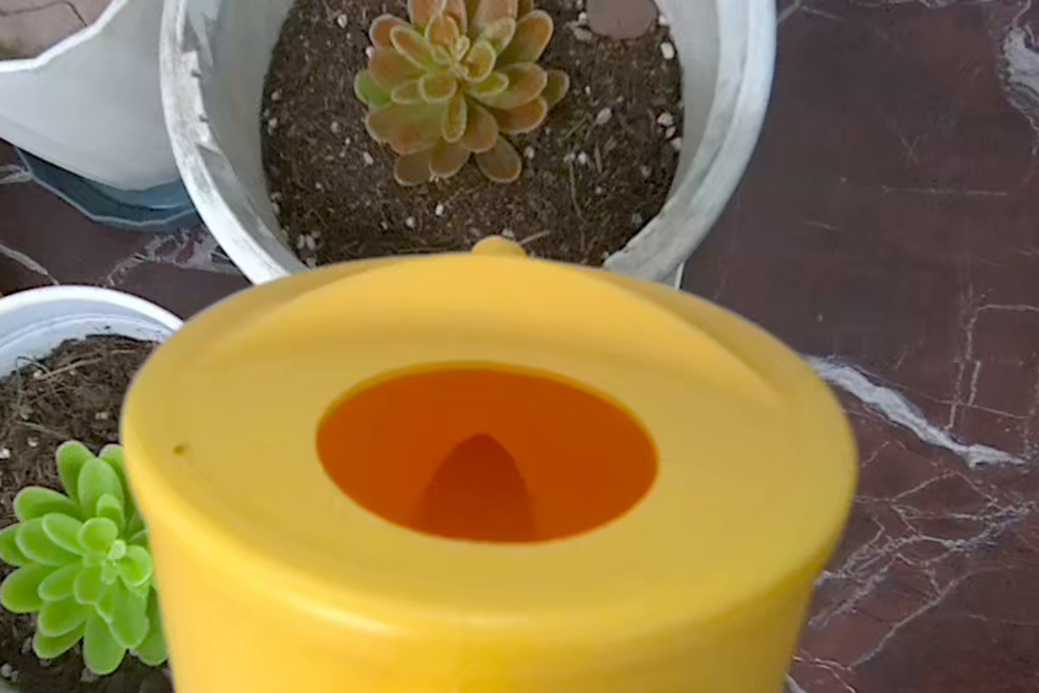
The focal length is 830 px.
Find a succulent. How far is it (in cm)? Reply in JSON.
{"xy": [457, 70], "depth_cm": 24.7}
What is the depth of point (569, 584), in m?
0.08
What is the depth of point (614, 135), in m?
0.26
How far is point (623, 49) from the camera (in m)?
0.26
